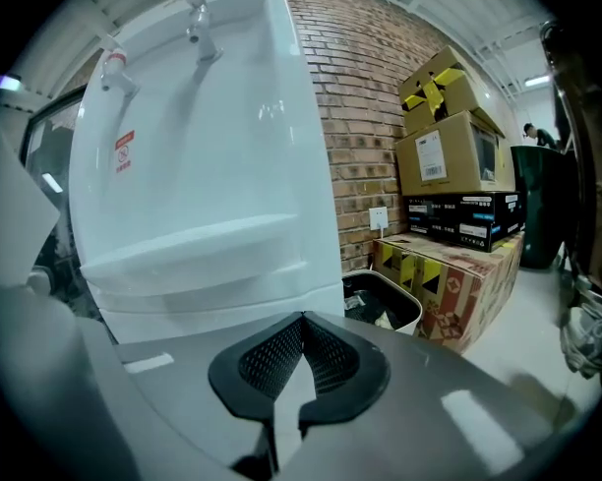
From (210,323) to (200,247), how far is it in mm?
80

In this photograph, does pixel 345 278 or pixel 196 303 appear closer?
pixel 196 303

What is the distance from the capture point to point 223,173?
10.8 centimetres

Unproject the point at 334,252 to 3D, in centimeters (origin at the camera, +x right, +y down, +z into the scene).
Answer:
(2.5, 0.9, 10.7)

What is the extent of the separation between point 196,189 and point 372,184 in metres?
0.59

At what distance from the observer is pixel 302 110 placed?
0.284 feet

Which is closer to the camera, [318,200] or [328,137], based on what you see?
[318,200]

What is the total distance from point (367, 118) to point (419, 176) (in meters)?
0.32

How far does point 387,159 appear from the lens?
0.52 metres

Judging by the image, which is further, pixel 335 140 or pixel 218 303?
pixel 335 140

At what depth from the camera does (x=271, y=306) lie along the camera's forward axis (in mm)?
109

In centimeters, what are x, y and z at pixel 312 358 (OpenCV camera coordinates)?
(0.8, 8.7, 9.2)

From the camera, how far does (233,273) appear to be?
90 millimetres

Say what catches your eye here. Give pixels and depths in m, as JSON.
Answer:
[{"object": "small bin", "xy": [385, 301], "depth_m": 0.378}]

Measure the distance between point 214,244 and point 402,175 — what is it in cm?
68.6

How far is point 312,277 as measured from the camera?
10.8 cm

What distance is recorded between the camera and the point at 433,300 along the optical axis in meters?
0.28

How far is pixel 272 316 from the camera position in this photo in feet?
0.39
